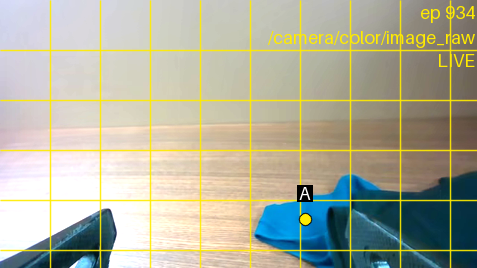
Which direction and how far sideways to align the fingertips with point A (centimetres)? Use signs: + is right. +9.1
